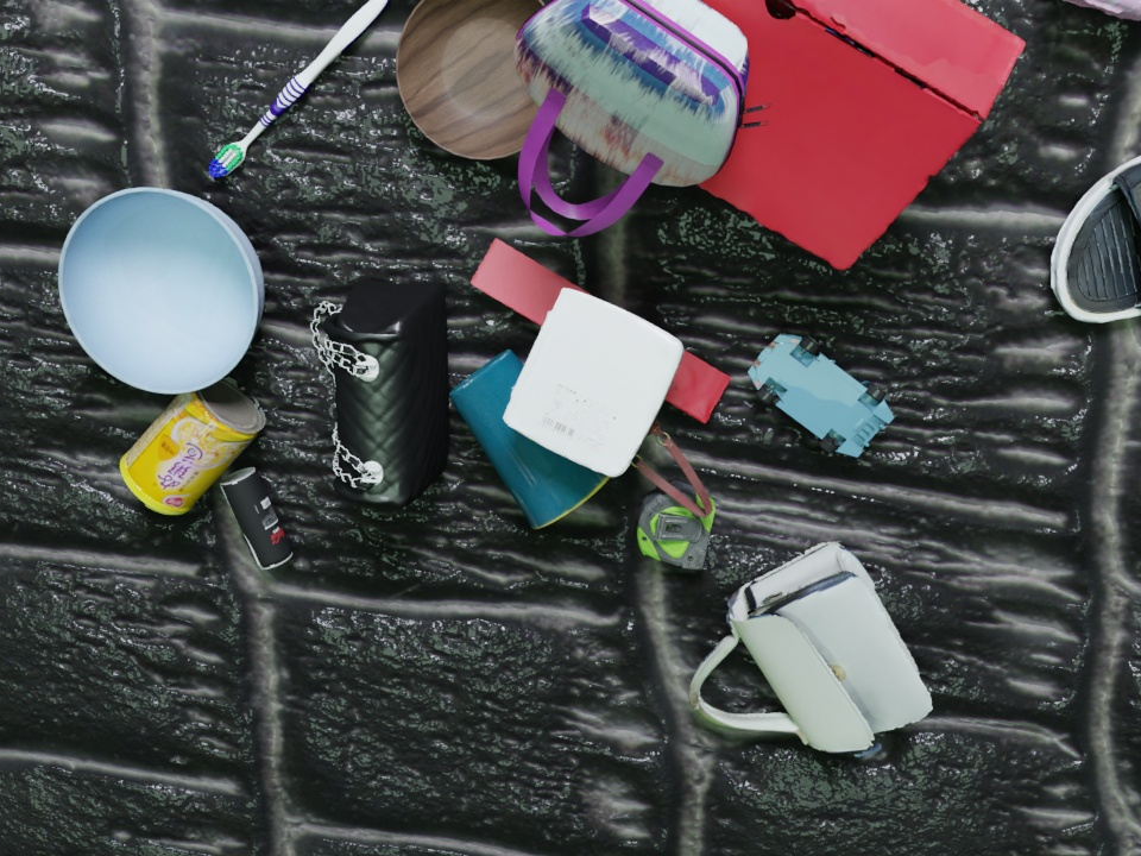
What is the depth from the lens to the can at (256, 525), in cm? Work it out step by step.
Edges: (236, 470), (282, 564)
Actual span parallel to the image plane ~ 8.6 cm
Apparent span = sqrt((282 - 236)**2 + (564 - 470)**2) = 105 px
Focal length ~ 1090 px
Depth = focal length * actual span / apparent span = 1090 * 8.6 / 105 = 89.3 cm
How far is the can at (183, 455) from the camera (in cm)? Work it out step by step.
Edges: (240, 390), (141, 502)
Actual span parallel to the image plane ~ 11.8 cm
Apparent span = sqrt((240 - 141)**2 + (502 - 390)**2) = 149 px
Depth = focal length * actual span / apparent span = 1090 * 11.8 / 149 = 86.3 cm
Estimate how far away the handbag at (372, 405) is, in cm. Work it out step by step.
Edges: (377, 279), (384, 503)
Actual span parallel to the image plane ~ 16.4 cm
Apparent span = sqrt((384 - 377)**2 + (503 - 279)**2) = 224 px
Depth = focal length * actual span / apparent span = 1090 * 16.4 / 224 = 79.8 cm
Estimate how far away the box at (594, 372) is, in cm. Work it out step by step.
Edges: (626, 309), (560, 456)
Actual span parallel to the image plane ~ 11.4 cm
Apparent span = sqrt((626 - 560)**2 + (456 - 309)**2) = 161 px
Depth = focal length * actual span / apparent span = 1090 * 11.4 / 161 = 77.2 cm
